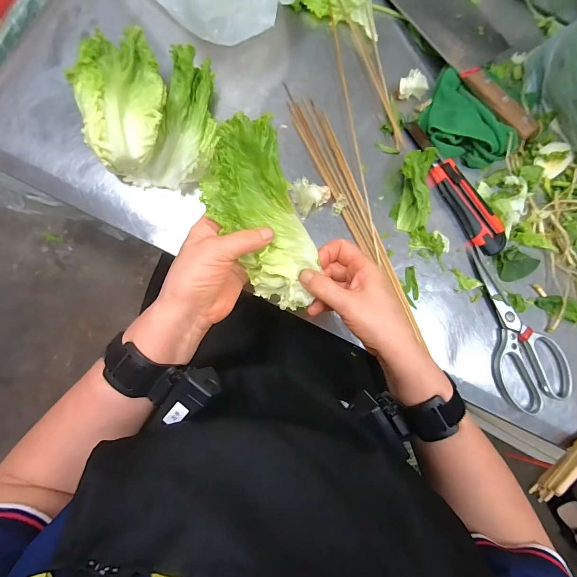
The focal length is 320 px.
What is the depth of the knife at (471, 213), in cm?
43.8
